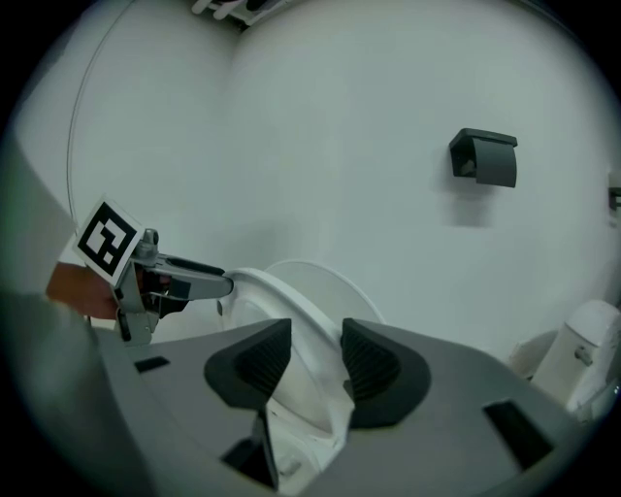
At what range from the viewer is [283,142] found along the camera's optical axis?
497 mm

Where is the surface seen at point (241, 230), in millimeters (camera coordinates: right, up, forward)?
(-377, 80, 690)

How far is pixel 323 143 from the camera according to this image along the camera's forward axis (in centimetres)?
43.9

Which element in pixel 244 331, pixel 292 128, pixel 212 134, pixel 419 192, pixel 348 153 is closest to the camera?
pixel 244 331

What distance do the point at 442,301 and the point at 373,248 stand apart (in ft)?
0.976

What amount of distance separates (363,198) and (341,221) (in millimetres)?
103

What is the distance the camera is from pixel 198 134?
53.1cm

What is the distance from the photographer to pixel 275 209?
0.574 m

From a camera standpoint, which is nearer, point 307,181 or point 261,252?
point 307,181

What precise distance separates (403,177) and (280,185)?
0.430m

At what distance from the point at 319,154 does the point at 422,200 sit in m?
0.359

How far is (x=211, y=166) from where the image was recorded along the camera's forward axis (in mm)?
640

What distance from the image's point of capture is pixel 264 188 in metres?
0.578

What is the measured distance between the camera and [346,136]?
1.326 ft

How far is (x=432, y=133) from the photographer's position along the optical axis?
0.296m

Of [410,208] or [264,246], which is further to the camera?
[264,246]

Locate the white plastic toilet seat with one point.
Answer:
[277, 298]

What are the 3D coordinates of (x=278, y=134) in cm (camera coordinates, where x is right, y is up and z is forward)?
(-14.9, 45.2, 49.8)
